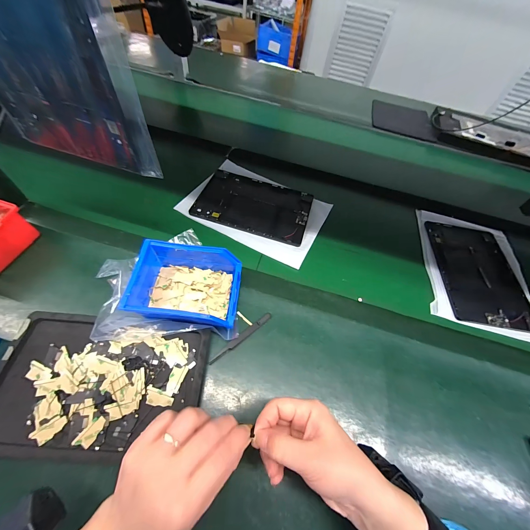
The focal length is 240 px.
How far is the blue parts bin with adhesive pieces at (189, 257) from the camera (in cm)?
35.7
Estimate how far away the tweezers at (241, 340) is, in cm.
35.5
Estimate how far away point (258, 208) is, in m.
0.51
